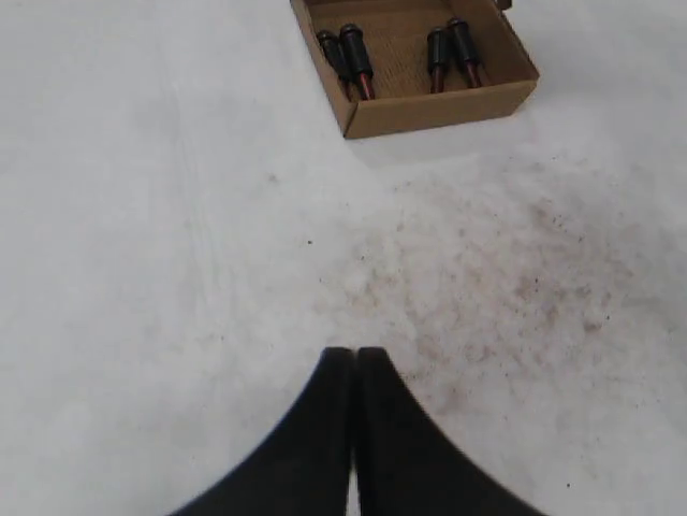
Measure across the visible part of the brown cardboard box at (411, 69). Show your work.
True size: about 17.2 cm
Edge pixels: (317, 69), (536, 69)
Size in the image = 536 - 317 = 219 px
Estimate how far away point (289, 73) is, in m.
0.418
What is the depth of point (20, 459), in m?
0.264
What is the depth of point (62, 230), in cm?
32.2
